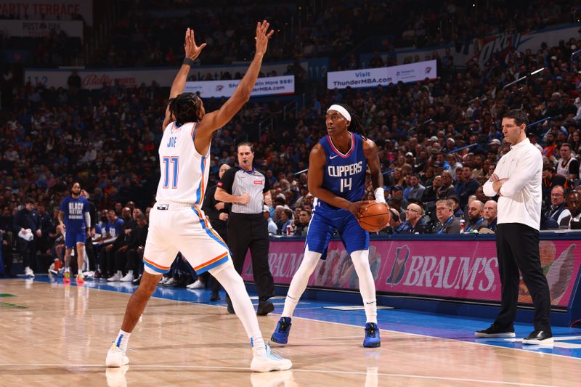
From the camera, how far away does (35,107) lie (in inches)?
1267

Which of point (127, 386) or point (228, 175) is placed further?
point (228, 175)

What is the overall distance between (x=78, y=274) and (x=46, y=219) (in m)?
5.53

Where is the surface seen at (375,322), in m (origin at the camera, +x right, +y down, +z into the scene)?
(0.84, 1.29, 7.06)

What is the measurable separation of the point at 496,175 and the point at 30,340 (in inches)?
206

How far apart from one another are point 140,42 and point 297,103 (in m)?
9.52

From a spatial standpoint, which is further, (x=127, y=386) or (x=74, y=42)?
(x=74, y=42)

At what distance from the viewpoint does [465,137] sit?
19656 millimetres

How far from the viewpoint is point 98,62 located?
34688mm

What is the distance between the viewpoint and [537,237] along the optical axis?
7355mm

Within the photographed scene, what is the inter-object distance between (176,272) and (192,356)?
9.74 m

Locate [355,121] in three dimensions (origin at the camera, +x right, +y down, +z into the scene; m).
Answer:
(0.69, -0.77, 7.54)

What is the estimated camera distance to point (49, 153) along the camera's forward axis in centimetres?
2952

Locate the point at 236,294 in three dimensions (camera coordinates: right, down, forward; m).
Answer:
(-0.43, 0.81, 5.66)

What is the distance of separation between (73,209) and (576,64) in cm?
1383

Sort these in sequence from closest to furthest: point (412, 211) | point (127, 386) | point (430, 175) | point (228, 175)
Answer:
point (127, 386), point (228, 175), point (412, 211), point (430, 175)

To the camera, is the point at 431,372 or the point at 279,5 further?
the point at 279,5

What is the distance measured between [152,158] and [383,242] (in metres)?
18.6

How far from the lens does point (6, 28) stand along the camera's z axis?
34.7 meters

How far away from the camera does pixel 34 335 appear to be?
787 cm

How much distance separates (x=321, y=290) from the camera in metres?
12.5

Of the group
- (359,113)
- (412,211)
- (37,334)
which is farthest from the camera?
(359,113)

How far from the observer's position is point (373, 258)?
11.5 m
